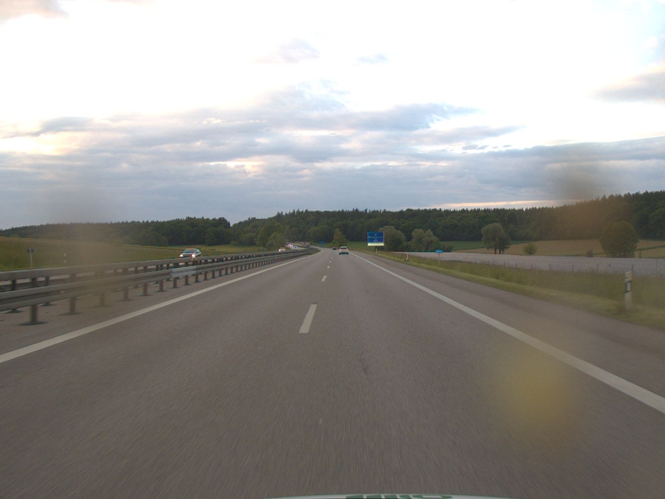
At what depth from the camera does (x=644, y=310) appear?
1530 cm

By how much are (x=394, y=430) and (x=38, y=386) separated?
14.2 feet

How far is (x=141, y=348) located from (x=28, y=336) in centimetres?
311

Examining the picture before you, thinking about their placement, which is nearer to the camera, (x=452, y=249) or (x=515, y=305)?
(x=515, y=305)

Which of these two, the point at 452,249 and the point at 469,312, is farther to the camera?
the point at 452,249

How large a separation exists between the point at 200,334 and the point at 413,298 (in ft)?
32.2

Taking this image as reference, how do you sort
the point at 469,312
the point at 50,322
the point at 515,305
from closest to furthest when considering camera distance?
the point at 50,322
the point at 469,312
the point at 515,305

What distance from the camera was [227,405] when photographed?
6771 mm

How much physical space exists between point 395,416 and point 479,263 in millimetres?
40814

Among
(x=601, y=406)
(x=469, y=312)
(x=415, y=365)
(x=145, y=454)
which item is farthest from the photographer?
(x=469, y=312)

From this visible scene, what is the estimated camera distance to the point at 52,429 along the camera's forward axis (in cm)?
581

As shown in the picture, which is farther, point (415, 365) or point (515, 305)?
point (515, 305)

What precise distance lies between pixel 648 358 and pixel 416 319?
584 centimetres

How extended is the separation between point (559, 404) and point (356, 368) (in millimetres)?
2953

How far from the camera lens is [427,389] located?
7.50 m

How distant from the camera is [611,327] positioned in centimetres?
1323

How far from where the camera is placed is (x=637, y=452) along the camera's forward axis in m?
5.13

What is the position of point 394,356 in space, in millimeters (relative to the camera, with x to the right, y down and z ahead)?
(912, 1493, 9838)

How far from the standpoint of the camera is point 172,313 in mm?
16059

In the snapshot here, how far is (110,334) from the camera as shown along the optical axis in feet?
40.0

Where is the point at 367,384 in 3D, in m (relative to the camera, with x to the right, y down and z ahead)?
(0.41, 1.48, 7.75)

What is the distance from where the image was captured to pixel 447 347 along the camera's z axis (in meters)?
10.4

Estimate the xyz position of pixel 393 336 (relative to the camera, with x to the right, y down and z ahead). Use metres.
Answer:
(1.09, 1.47, 11.94)
